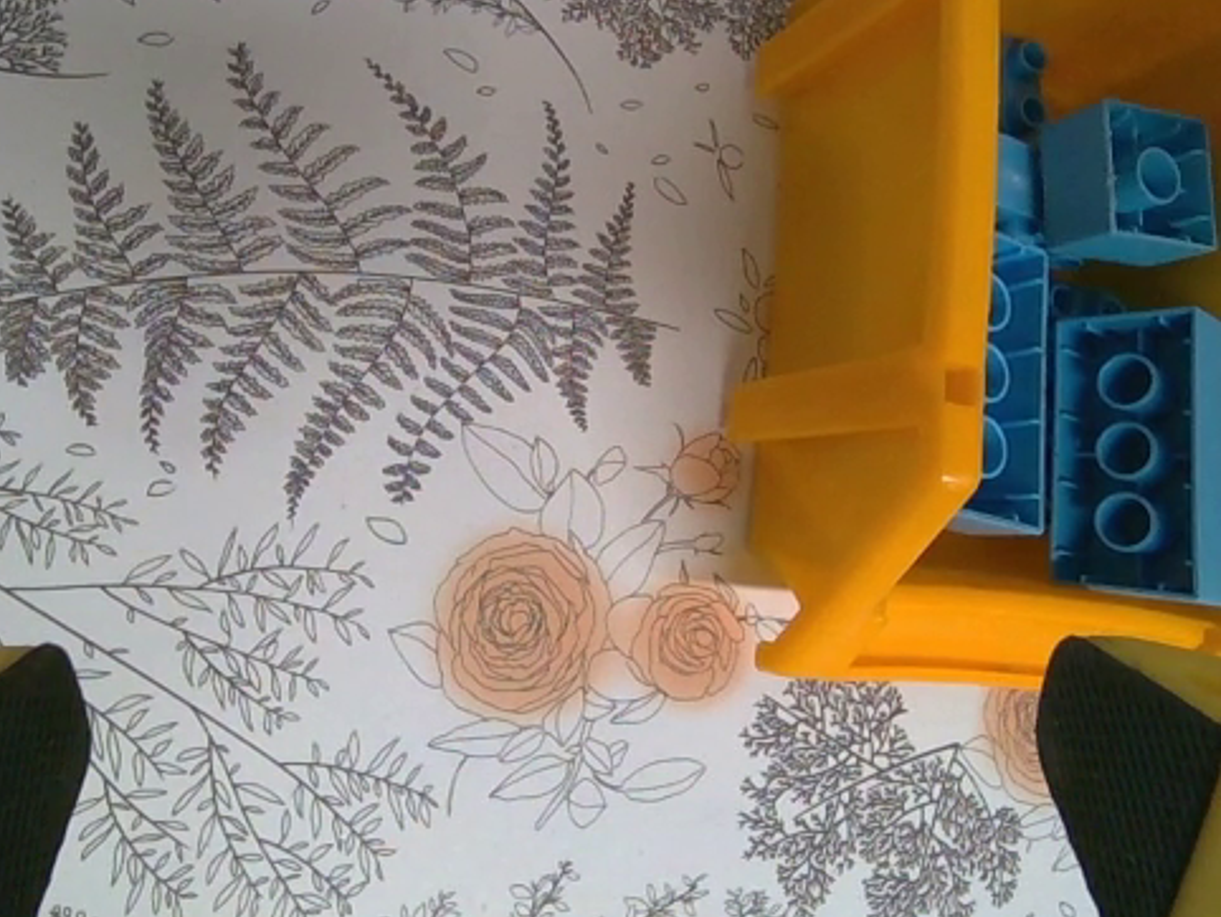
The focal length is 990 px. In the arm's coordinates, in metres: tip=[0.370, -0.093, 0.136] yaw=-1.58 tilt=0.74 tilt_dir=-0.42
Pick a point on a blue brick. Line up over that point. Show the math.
Blue brick: pixel (1006, 505)
Where the gripper would land: (354, 613)
Error right in the image ≈ 0.128 m
Error up in the image ≈ 0.020 m
Image right, in the arm's axes = (cos(yaw), sin(yaw)) = (cos(-1.58), sin(-1.58)) = (-0.009, -1.000)
Image up, in the arm's axes = (-sin(yaw), cos(yaw)) = (1.000, -0.009)
Move = error right × image right + error up × image up = 0.128 × (-0.009, -1.000) + 0.020 × (1.000, -0.009) = (0.019, -0.128) m
Goal = tip + move = (0.370, -0.093) + (0.019, -0.128) = (0.389, -0.221) m
Length of the move = √(0.019² + (-0.128)²) = 0.129 m
Already lined up (within 0.02 m)? 0.129 ≥ 0.02, so no
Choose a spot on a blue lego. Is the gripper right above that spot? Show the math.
Blue lego: pixel (1143, 490)
Where the gripper would land: (354, 613)
Error right in the image ≈ 0.168 m
Error up in the image ≈ 0.024 m
Image right, in the arm's axes = (cos(yaw), sin(yaw)) = (cos(-1.58), sin(-1.58)) = (-0.009, -1.000)
Image up, in the arm's axes = (-sin(yaw), cos(yaw)) = (1.000, -0.009)
Move = error right × image right + error up × image up = 0.168 × (-0.009, -1.000) + 0.024 × (1.000, -0.009) = (0.022, -0.168) m
Goal = tip + move = (0.370, -0.093) + (0.022, -0.168) = (0.392, -0.261) m
Length of the move = √(0.022² + (-0.168)²) = 0.169 m
Lined up (within 0.02 m)? 0.169 ≥ 0.02, so no
